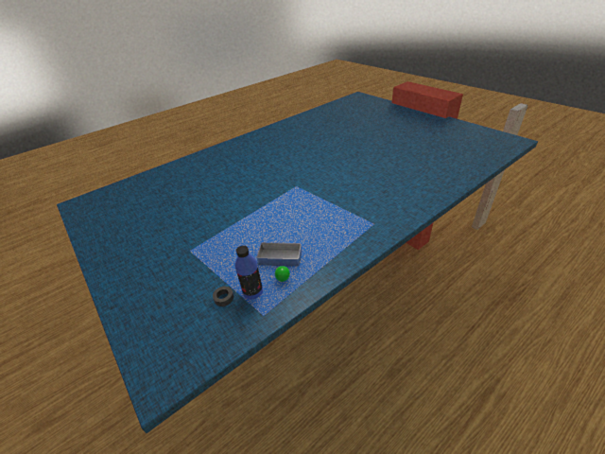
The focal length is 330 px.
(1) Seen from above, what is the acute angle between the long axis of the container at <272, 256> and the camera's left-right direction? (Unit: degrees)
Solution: 7 degrees
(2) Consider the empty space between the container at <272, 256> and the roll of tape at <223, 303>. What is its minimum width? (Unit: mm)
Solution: 117 mm
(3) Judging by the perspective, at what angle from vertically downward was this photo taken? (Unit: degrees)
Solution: 50 degrees
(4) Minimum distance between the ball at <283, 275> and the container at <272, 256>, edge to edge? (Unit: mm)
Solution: 29 mm
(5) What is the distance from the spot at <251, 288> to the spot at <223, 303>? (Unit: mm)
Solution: 85 mm
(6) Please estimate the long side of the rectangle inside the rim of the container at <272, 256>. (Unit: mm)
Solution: 119 mm
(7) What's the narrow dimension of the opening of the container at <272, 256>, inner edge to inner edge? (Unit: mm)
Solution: 62 mm
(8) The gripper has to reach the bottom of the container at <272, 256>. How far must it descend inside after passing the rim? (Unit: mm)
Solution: 26 mm
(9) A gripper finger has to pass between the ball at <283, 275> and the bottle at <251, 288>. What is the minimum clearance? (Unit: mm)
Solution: 40 mm
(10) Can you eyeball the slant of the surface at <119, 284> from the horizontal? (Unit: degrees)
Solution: 0 degrees
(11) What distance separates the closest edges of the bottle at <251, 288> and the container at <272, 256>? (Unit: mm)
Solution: 70 mm
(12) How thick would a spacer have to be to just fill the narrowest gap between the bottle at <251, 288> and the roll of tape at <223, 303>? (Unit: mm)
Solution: 25 mm
